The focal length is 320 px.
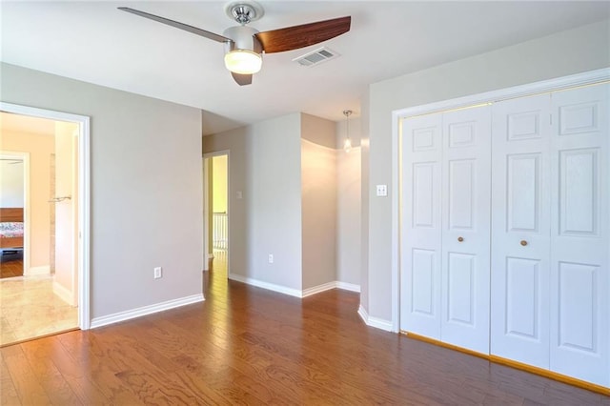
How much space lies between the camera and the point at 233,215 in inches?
208

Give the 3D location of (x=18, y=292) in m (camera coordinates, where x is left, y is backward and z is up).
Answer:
(3.90, -4.38, -1.21)

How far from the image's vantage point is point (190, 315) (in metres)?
3.60

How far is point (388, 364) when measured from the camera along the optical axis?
8.25 ft

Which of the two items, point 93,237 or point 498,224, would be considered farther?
point 93,237

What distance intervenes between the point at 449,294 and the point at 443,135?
1.40 meters

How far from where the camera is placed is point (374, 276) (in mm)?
3301

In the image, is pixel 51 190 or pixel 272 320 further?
pixel 51 190

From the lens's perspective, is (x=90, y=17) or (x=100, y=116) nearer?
(x=90, y=17)

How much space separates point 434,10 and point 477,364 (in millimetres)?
2575

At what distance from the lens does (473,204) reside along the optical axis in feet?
8.89

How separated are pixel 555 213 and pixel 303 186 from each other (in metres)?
2.75

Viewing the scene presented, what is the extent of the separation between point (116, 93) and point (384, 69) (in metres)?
2.77

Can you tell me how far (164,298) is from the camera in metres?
3.81

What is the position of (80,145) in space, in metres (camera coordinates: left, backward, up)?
(2.25, -3.22, 0.58)

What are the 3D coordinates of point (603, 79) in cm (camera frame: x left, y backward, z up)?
(-201, -216, 83)

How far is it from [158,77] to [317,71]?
1519 mm

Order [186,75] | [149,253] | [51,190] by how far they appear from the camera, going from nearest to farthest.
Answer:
[186,75]
[149,253]
[51,190]

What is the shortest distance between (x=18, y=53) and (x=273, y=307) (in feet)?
11.1

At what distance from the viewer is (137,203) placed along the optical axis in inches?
141

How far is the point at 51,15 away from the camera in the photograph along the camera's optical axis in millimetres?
2055

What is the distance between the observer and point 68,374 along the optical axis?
2.37 metres

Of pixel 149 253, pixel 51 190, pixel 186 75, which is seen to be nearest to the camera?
pixel 186 75
